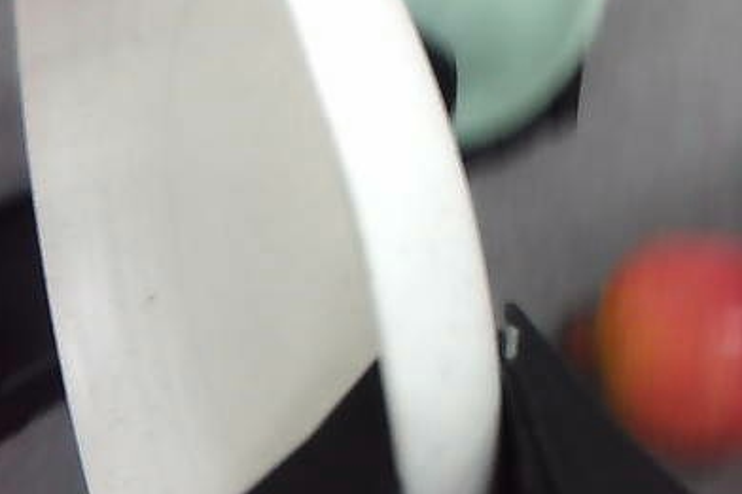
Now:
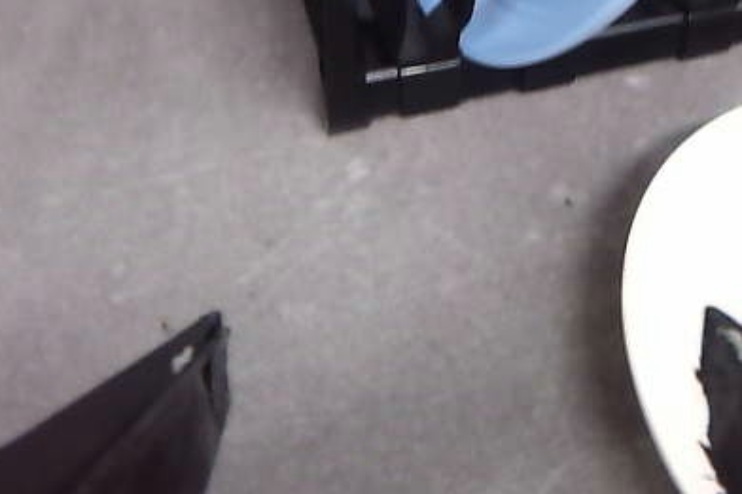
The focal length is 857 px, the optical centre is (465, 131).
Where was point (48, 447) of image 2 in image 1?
on the gripper
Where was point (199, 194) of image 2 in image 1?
out of view
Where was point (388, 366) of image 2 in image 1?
out of view
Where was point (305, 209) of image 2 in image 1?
out of view
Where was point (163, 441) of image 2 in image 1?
on the gripper
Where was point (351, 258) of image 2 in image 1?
out of view
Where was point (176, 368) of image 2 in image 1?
on the gripper
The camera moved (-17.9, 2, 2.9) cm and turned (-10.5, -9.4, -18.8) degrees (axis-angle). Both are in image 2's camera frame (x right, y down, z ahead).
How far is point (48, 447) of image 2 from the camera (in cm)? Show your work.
Match in image 1: it moves with the camera, so can't triangulate
Estimated depth ≈ 8.7 cm
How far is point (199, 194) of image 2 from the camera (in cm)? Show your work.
Match in image 1: out of view, so can't triangulate
Estimated depth ≈ 31.0 cm
